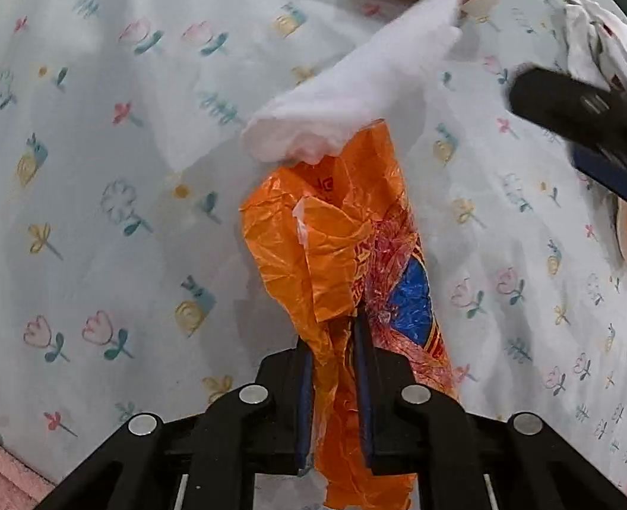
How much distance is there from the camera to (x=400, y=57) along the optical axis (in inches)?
4.48

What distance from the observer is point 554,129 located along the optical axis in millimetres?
84

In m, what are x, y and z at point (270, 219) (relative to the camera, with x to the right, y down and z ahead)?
(-0.014, -0.011, 0.117)

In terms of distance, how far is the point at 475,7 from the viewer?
15.4 centimetres

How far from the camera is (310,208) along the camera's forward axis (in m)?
0.117

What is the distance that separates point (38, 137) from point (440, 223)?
190 mm

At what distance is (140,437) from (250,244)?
0.234ft

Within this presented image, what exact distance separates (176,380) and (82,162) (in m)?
0.097

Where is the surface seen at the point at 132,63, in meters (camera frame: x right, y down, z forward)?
(-0.082, -0.082, 0.131)

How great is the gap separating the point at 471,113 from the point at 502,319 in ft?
0.365

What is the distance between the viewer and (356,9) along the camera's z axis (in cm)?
15.8

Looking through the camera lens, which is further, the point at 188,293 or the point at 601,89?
the point at 188,293

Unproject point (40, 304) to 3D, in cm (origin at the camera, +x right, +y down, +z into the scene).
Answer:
(-11.5, 2.3, 12.2)

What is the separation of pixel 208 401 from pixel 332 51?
0.165 metres

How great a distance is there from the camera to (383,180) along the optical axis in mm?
133

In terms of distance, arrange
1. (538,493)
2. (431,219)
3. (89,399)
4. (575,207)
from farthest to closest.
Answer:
1. (575,207)
2. (431,219)
3. (89,399)
4. (538,493)

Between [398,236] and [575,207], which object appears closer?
[398,236]

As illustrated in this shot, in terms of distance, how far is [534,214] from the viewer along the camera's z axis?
0.594 ft

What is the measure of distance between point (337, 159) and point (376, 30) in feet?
0.299

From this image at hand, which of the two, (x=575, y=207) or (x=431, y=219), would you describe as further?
(x=575, y=207)

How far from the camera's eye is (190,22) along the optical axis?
13.7 centimetres

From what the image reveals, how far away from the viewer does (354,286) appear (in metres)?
0.122

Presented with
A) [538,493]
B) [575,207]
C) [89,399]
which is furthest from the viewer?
[575,207]
